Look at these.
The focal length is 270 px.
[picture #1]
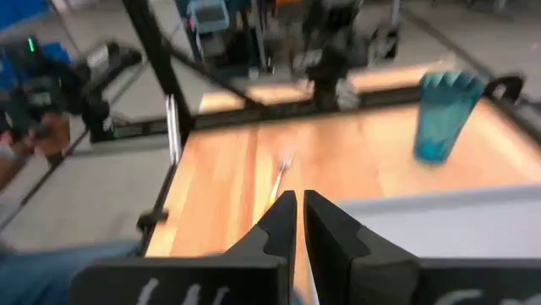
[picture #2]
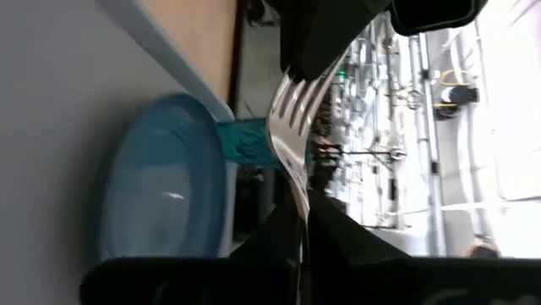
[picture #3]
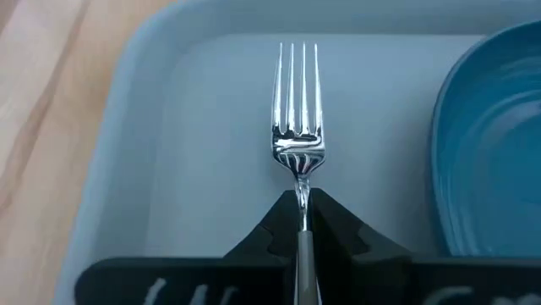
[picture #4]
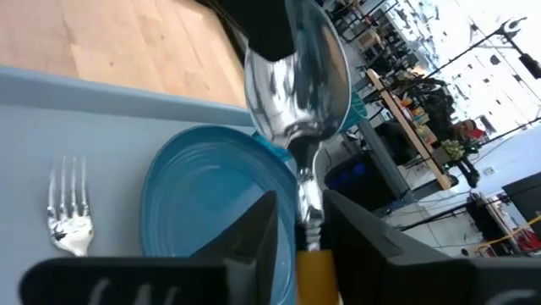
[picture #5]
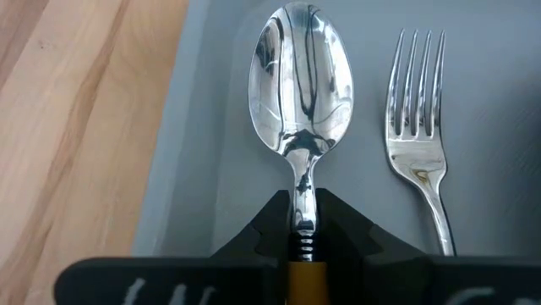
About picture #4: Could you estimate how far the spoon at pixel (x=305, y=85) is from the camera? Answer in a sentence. The camera is 11.2 cm from the spoon at pixel (x=305, y=85).
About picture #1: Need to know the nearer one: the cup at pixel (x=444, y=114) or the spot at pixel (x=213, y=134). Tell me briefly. The cup at pixel (x=444, y=114), I think.
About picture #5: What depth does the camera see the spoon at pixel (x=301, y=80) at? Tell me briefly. Estimated at 10.3 cm.
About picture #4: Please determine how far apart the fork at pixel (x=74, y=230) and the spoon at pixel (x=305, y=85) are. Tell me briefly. Close to 19.0 cm.
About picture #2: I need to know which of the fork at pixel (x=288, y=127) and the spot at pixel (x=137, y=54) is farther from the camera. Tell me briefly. The spot at pixel (x=137, y=54), I'd say.
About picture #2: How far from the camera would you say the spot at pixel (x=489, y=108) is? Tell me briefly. Somewhere near 291.4 cm.
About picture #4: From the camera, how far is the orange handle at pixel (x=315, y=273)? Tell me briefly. 8.4 cm, roughly.
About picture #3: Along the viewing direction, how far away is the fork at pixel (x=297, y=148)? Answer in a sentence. The depth is 12.0 cm.
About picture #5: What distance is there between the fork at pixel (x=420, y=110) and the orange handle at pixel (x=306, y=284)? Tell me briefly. ~9.9 cm
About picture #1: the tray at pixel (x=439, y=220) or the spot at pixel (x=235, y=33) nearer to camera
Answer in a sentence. Pretty sure it's the tray at pixel (x=439, y=220).
